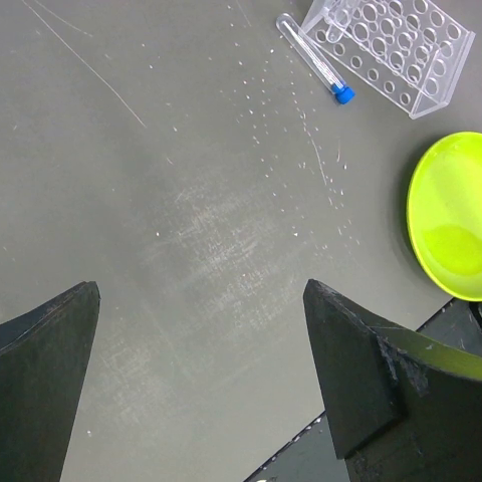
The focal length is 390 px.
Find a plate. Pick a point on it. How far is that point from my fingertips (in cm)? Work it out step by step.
Where the fingertips would meet: at (199, 292), depth ≈ 14.9 cm
Plate: at (460, 191), depth ≈ 35.9 cm
Ahead = object depth − fingertip depth = 35.9 − 14.9 = 21.0 cm
Right of the fingertips ≈ 24.3 cm
Down from the fingertips ≈ -6.6 cm
Distance = √(ahead² + right² + down²) = √(21.0² + 24.3² + (-6.6)²) = 32.8 cm
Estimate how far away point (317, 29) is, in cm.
32.1
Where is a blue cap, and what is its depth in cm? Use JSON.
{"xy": [344, 94], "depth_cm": 32.0}
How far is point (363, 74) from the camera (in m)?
0.34
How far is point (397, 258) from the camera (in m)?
0.34
